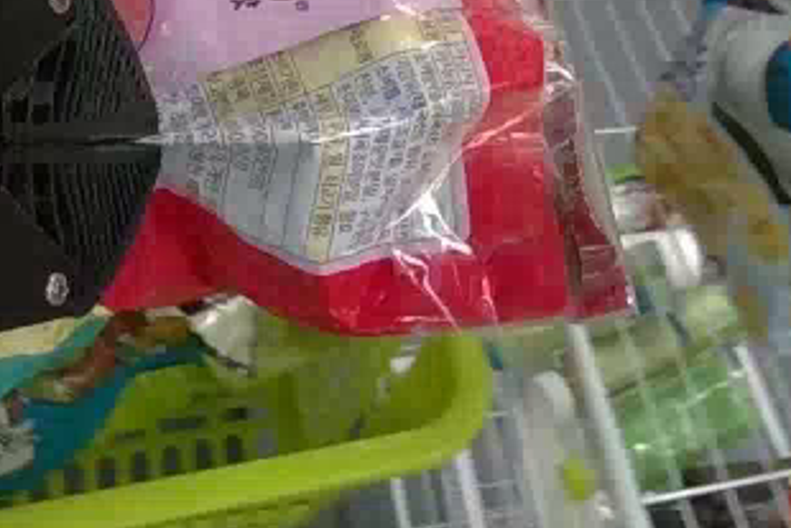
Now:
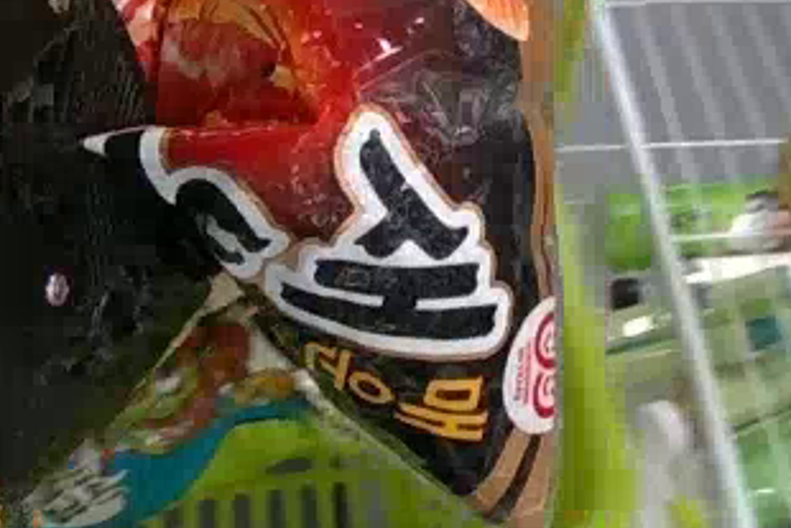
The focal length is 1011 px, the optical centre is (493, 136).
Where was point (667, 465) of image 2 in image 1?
[554, 430]
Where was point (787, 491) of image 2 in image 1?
[661, 445]
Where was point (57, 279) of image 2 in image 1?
on the gripper
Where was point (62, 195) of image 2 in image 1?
on the gripper
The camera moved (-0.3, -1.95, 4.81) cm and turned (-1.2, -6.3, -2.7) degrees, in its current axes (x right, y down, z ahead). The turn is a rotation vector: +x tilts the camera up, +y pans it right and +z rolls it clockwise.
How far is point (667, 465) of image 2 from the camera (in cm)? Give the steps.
In image 1: (554, 430)
Lens distortion: small
With the camera's turn undone = (554, 430) rotated by (1.2, 6.3, 2.7) degrees = (652, 416)
Shift in y = 416 - 465 = -49 px
Pixels from centre = 416 - 136 = 280 px
Depth = (focal length × move down - pixels from centre × move ahead) / shift = (1011 × (-1.95) - 280 × 4.81) / (-49) = (-1971.45 - 1346.8) / (-49) = -3318.25 / (-49) = 67.7 cm
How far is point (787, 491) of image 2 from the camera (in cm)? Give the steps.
In image 1: (661, 445)
Lens distortion: small
With the camera's turn undone = (661, 445) rotated by (1.2, 6.3, 2.7) degrees = (762, 439)
Shift in y = 439 - 491 = -52 px
Pixels from centre = 439 - 136 = 303 px
Depth = (focal length × move down - pixels from centre × move ahead) / shift = (1011 × (-1.95) - 303 × 4.81) / (-52) = (-1971.45 - 1457.43) / (-52) = -3428.88 / (-52) = 65.9 cm
